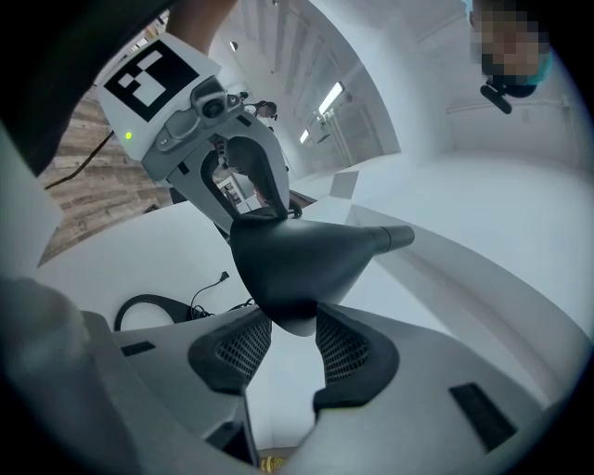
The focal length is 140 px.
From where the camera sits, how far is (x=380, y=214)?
64.9 centimetres

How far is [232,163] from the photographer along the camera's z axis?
0.466ft

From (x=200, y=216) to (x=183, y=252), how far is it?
0.21 m

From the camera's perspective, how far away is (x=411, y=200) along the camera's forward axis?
0.59 metres

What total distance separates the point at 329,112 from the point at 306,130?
7.158ft

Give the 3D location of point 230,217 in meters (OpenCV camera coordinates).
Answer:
(-0.061, -0.017, 0.122)

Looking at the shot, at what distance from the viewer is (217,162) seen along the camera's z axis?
0.403ft

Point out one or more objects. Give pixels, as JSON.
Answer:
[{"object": "cone", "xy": [298, 261]}]

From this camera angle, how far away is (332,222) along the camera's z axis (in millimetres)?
919

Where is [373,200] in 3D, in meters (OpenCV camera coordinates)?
(0.484, -0.220, 0.803)

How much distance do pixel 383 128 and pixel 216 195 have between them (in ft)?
4.85

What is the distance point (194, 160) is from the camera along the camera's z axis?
0.10m

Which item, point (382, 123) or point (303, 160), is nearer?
point (382, 123)

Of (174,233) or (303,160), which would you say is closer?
(174,233)

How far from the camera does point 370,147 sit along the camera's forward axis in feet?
7.72

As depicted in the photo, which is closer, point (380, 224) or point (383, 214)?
point (383, 214)

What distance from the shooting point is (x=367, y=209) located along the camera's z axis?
0.76 m

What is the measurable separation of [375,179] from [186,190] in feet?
3.51
